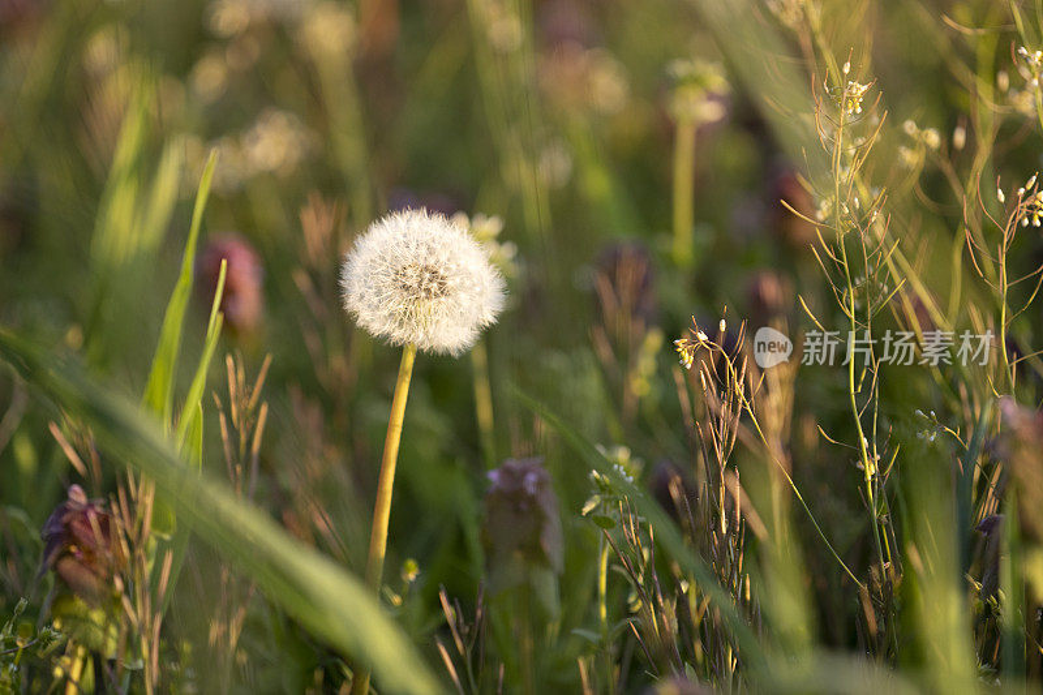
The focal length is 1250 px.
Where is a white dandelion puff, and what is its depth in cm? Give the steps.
Pixel: (421, 283)
Edges: (346, 256), (499, 310)
Apparent size = sqrt((499 - 346)**2 + (310 - 256)**2) = 162 px
True size ~ 3.9 cm
Depth = focal length * true size / apparent size = 1250 * 3.9 / 162 = 30.1 cm
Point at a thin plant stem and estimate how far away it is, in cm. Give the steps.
Pixel: (683, 192)
Edges: (682, 266), (685, 119)
Apparent size = sqrt((685 - 682)**2 + (266 - 119)**2) = 147 px
True size ~ 5.9 cm
Depth = focal length * true size / apparent size = 1250 * 5.9 / 147 = 50.2 cm
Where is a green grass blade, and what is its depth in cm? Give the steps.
Pixel: (661, 536)
Edges: (523, 393), (765, 666)
Apparent size = sqrt((765 - 523)**2 + (666 - 393)**2) = 365 px
True size ~ 7.6 cm
Depth = focal length * true size / apparent size = 1250 * 7.6 / 365 = 26.0 cm
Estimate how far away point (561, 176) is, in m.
0.591
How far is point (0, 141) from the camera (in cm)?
56.8
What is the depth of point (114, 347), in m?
0.423
